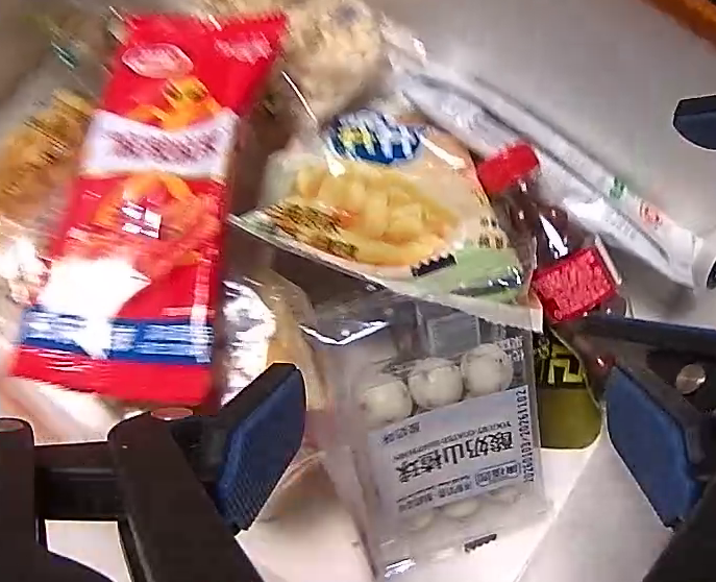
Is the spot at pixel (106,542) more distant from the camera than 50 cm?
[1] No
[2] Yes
1
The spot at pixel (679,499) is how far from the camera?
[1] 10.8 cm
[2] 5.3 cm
1
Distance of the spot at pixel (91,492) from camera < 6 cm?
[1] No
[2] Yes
1
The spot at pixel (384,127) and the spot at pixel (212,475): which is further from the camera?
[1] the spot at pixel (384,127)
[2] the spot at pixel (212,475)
1
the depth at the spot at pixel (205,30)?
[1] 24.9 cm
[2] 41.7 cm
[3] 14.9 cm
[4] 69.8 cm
1
